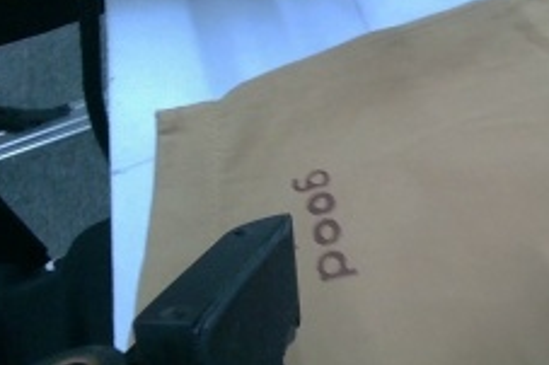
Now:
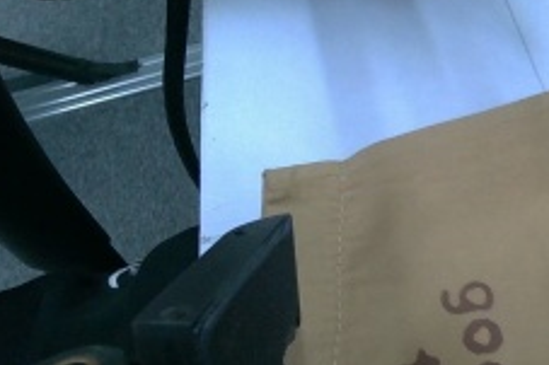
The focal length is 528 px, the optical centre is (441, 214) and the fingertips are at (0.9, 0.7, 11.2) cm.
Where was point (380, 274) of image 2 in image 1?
[249, 175]
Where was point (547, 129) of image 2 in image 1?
[368, 60]
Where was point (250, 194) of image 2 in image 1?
[149, 137]
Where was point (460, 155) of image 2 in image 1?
[302, 84]
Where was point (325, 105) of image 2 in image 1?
[201, 62]
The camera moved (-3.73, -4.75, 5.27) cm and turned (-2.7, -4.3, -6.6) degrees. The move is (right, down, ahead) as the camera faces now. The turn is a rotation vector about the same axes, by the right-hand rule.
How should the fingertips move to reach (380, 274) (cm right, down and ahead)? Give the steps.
Match in image 1: (249, 175)
Lens distortion: small
With the camera's turn undone = (249, 175) rotated by (2.7, 4.3, 6.6) degrees = (299, 132)
Shift in y = 132 - 274 = -142 px
Pixels from centre = 132 - 214 = -82 px
Depth = (focal length * move down - pixels from centre * move ahead) / shift = (528 * (-4.75) - (-82) * 5.27) / (-142) = (-2508 - (-432.14)) / (-142) = -2075.86 / (-142) = 14.6 cm
Right of the camera = (x - centre x) * depth / focal length = (380 - 441) * 14.6 / 528 = -1.7 cm
Down from the camera = (y - centre y) * depth / focal length = (274 - 214) * 14.6 / 528 = 1.7 cm
From the fingertips = (right, down, depth) - fingertips = (-1.7, 1.7, 14.6) - (0.9, 0.7, 11.2) = (-2.6, 1.0, 3.4) cm
Would closing now pinch that exact spot? no
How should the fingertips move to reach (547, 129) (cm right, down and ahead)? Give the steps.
Match in image 1: (368, 60)
Lens distortion: small
With the camera's turn undone = (368, 60) rotated by (2.7, 4.3, 6.6) degrees = (427, 29)
Shift in x = 427 - 547 = -120 px
Pixels from centre = 427 - 441 = -14 px
Depth = (focal length * move right - pixels from centre * move ahead) / shift = (528 * (-3.73) - (-14) * 5.27) / (-120) = (-1969.44 - (-73.78)) / (-120) = -1895.66 / (-120) = 15.8 cm
Right of the camera = (x - centre x) * depth / focal length = (547 - 441) * 15.8 / 528 = 3.2 cm
Down from the camera = (y - centre y) * depth / focal length = (129 - 214) * 15.8 / 528 = -2.5 cm
From the fingertips = (right, down, depth) - fingertips = (3.2, -2.5, 15.8) - (0.9, 0.7, 11.2) = (2.3, -3.2, 4.6) cm
Would closing now pinch that exact spot? no
